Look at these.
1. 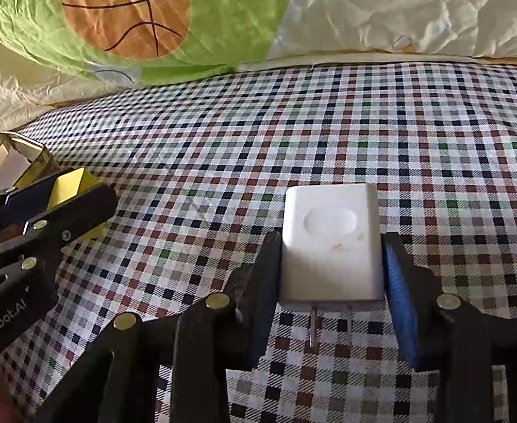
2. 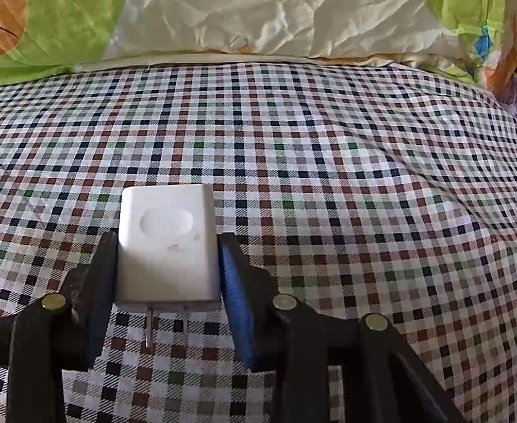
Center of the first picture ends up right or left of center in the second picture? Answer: left
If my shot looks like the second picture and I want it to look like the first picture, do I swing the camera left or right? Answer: left
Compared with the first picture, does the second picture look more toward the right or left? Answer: right
